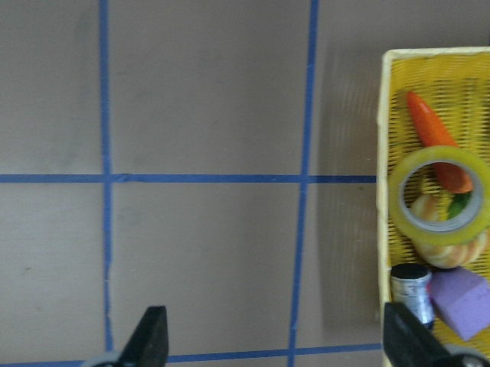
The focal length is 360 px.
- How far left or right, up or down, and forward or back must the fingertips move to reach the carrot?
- Head 23.6cm right, 3.5cm up and 27.4cm forward.
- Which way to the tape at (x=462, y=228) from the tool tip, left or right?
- The answer is right.
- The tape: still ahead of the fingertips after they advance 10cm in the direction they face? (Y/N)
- Y
